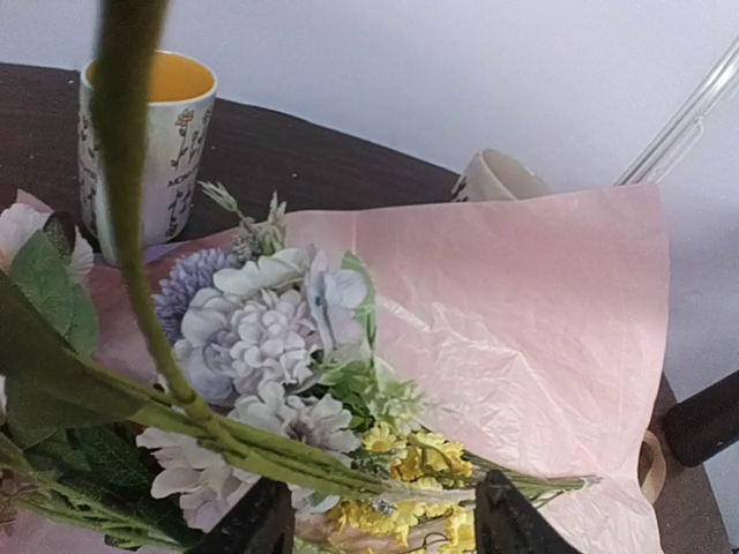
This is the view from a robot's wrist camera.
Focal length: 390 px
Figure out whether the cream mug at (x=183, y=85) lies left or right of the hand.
left
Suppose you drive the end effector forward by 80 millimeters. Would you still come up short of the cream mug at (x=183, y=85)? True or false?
true
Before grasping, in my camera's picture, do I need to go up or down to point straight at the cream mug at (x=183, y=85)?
up
